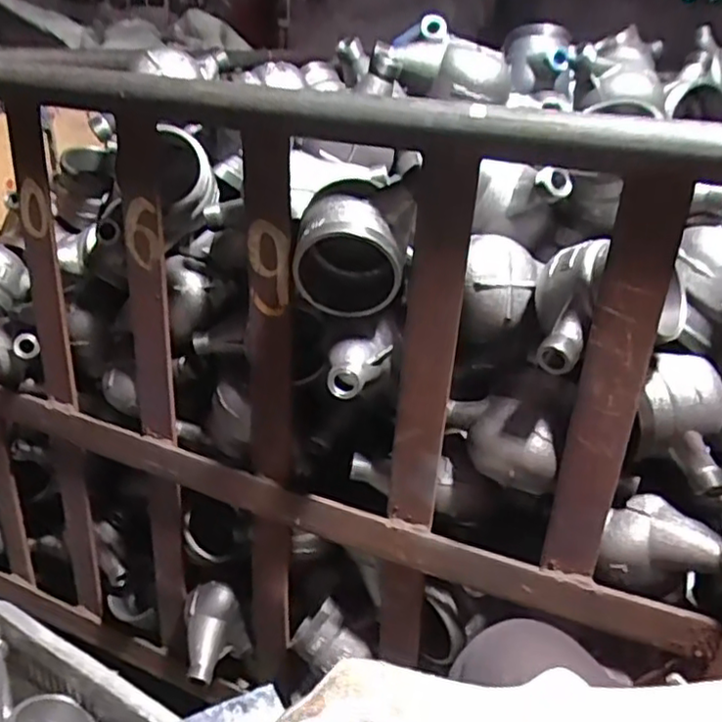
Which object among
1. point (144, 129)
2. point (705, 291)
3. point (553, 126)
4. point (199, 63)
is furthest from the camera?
point (199, 63)

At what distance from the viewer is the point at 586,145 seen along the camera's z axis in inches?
15.30

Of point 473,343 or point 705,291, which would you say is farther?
point 473,343

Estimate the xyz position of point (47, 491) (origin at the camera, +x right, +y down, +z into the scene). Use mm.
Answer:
(-401, 167, 849)

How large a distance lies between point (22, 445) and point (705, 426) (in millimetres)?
719

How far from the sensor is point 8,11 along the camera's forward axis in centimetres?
152.6

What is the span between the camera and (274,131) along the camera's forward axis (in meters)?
0.462

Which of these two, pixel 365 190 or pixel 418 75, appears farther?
pixel 418 75

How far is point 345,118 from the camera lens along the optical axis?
1.436 feet

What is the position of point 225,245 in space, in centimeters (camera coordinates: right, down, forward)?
(-12.3, -10.5, 60.4)

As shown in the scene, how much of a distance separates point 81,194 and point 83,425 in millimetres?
261

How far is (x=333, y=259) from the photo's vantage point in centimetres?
52.2

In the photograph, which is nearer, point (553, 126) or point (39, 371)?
point (553, 126)

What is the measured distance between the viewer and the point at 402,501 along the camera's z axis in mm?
561

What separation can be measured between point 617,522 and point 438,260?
0.241 m

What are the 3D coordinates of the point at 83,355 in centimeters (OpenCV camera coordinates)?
(-28.3, -0.5, 67.9)

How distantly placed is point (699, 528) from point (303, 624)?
16.38 inches

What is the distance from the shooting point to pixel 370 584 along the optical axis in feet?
2.100

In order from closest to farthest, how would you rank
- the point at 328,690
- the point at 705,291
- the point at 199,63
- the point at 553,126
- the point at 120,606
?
1. the point at 328,690
2. the point at 553,126
3. the point at 705,291
4. the point at 199,63
5. the point at 120,606

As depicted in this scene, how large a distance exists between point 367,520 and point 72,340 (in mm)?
349

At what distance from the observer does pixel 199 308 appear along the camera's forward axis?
0.611m

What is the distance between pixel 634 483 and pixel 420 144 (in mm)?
296

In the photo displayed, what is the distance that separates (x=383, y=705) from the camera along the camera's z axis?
25.6cm
